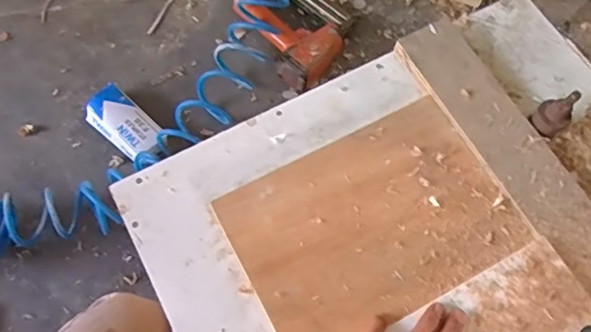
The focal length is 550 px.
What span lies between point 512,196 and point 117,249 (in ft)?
1.730

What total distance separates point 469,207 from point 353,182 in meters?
0.123

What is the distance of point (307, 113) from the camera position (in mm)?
622

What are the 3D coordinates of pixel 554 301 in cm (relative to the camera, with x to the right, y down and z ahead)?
(24.3, 12.7, 53.4)

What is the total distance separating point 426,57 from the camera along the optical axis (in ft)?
2.080

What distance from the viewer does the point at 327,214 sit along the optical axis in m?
0.573

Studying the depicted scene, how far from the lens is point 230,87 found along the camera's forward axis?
0.856 m

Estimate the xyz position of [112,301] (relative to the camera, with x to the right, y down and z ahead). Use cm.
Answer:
(-21.0, 15.6, 62.9)

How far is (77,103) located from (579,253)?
2.375 ft

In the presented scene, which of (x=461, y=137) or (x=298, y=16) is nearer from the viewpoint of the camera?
(x=461, y=137)

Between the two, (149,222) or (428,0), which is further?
(428,0)

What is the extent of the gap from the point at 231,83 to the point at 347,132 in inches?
11.86

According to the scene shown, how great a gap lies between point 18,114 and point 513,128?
707 millimetres

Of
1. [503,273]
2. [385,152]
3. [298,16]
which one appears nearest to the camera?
[503,273]

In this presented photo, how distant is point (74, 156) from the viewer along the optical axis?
82.9cm

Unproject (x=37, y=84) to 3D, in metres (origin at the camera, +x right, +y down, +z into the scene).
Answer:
(-0.407, -0.129, 0.854)

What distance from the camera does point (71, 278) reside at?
75.8cm

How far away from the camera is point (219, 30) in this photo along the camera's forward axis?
2.988 feet

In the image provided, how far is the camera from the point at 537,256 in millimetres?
550

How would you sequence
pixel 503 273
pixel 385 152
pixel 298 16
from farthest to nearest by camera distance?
pixel 298 16
pixel 385 152
pixel 503 273

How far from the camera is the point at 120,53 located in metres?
0.879

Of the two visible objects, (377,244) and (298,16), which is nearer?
(377,244)

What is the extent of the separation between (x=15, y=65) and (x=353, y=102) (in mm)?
576
